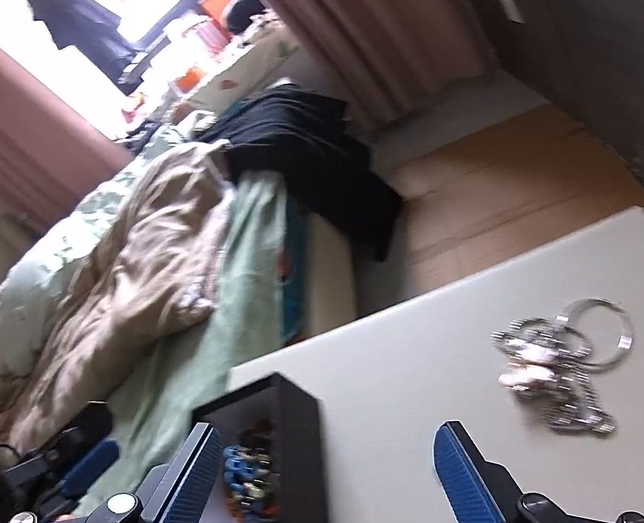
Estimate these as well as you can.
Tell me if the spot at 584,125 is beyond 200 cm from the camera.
Nope
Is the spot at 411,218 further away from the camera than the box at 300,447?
Yep
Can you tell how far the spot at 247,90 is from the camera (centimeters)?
The spot at 247,90 sits about 155.3 cm away.
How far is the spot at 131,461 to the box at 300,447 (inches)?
Around 12.5 in.
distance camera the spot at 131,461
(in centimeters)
It's roughly 40.0 cm from the lens.
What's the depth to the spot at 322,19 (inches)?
About 47.7 in.
